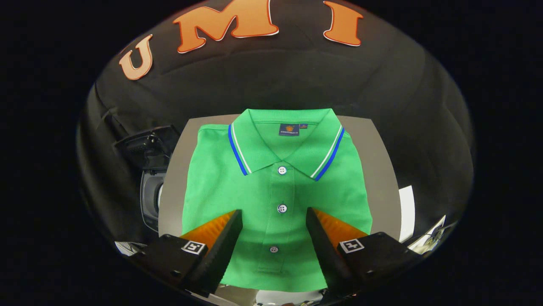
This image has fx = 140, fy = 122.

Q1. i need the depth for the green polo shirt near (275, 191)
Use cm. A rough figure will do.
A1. 14 cm

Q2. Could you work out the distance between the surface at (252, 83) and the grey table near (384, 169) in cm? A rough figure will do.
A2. 58 cm

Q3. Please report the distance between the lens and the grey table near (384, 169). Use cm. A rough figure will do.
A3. 18 cm

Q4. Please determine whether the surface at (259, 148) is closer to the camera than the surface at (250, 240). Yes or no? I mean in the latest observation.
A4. No

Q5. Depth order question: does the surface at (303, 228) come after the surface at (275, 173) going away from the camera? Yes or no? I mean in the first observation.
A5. No

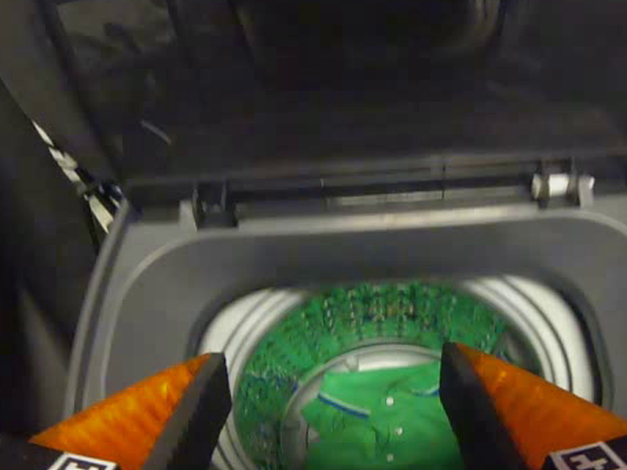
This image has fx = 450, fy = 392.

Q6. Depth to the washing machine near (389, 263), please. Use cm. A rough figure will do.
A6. 32 cm

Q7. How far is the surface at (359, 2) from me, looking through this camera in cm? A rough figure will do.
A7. 20 cm

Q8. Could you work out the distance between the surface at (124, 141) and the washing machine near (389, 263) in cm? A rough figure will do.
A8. 21 cm

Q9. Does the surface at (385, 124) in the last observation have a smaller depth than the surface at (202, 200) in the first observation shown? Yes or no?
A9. No

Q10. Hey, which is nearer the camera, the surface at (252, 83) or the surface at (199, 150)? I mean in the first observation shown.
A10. The surface at (199, 150)

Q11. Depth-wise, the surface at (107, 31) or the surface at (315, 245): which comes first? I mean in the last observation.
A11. The surface at (107, 31)

